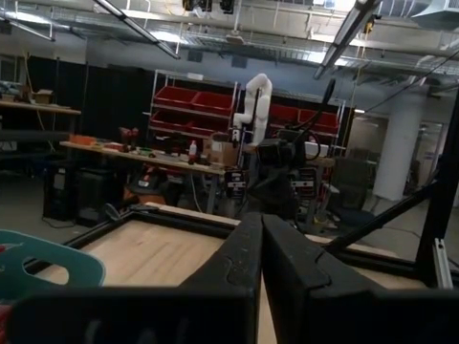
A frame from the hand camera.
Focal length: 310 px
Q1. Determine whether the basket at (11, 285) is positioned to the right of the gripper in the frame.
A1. no

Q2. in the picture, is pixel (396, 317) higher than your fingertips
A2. no

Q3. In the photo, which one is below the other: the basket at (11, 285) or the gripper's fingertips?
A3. the basket at (11, 285)

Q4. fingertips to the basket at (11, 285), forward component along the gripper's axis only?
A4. 17.9 cm

